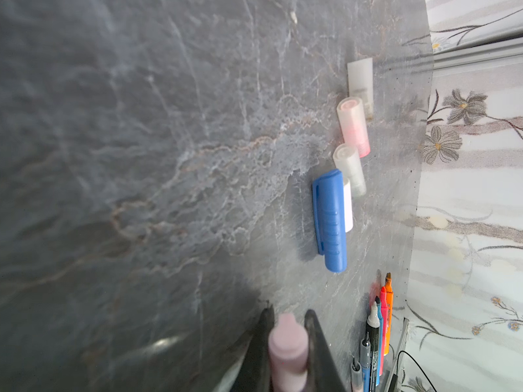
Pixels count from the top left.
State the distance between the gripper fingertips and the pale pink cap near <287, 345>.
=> 1.0 in
